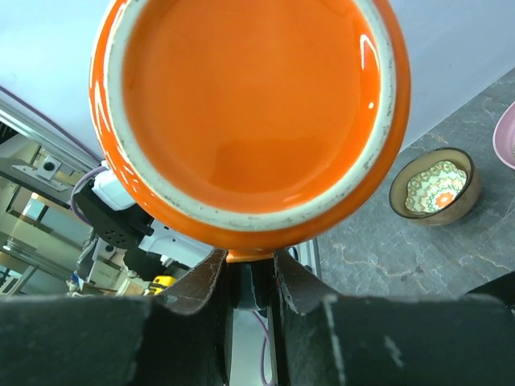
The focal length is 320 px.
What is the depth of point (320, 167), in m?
0.087
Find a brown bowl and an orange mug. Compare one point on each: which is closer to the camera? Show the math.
Brown bowl: at (465, 199), depth: about 42.3 cm
Orange mug: at (251, 118), depth: about 8.5 cm
Compare the depths: 8.5 < 42.3
Answer: orange mug
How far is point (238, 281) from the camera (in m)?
0.105
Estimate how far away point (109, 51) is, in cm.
7.8
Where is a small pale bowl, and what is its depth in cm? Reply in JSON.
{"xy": [435, 190], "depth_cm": 51.0}
